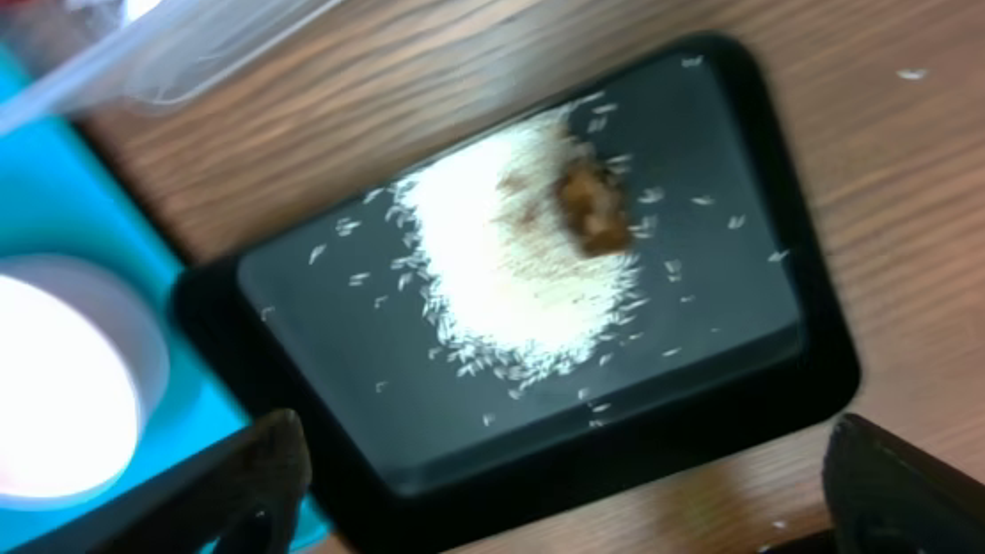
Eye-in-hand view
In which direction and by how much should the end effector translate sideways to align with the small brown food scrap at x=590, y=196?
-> right by 10 millimetres
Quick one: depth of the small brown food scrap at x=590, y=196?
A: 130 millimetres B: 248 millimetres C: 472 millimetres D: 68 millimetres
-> B
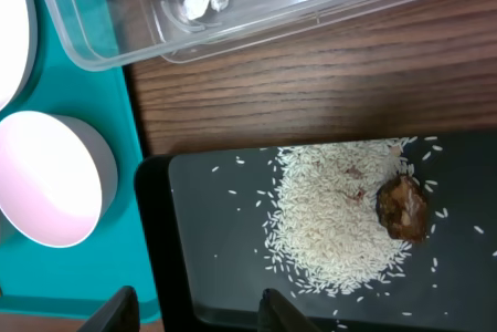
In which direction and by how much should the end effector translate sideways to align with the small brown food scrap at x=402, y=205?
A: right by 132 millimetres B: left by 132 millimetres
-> A
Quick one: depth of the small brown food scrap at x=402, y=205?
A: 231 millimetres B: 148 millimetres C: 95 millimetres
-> A
